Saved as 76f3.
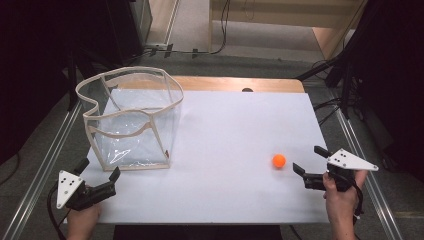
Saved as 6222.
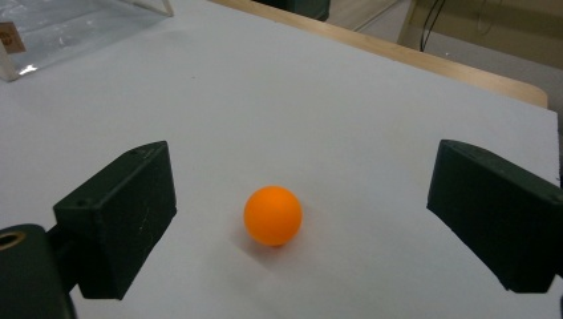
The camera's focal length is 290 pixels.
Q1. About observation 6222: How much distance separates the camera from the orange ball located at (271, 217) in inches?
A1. 7.2 inches

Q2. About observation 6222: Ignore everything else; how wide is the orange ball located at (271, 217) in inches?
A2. 1.5 inches

